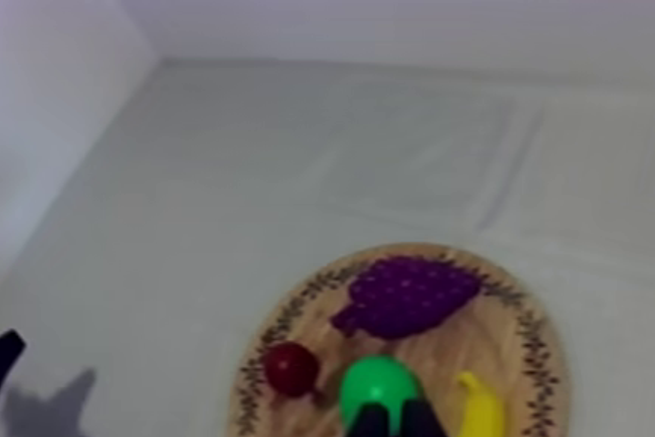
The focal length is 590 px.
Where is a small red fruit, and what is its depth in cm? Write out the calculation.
Pixel: (291, 363)
Opposite edges: (264, 356), (316, 381)
Span in pixels = sqrt((316 - 264)**2 + (381 - 356)**2) = 58 px
Physical span ~ 5.0 cm
Distance from the camera = focal length * physical span / span in pixels = 590 * 5.0 / 58 = 50.9 cm
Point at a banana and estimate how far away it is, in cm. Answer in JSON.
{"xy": [481, 431], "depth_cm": 42.0}
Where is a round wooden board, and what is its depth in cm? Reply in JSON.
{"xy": [496, 340], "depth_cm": 48.6}
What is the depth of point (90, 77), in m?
0.855
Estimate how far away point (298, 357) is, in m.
0.498
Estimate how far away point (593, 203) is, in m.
0.535
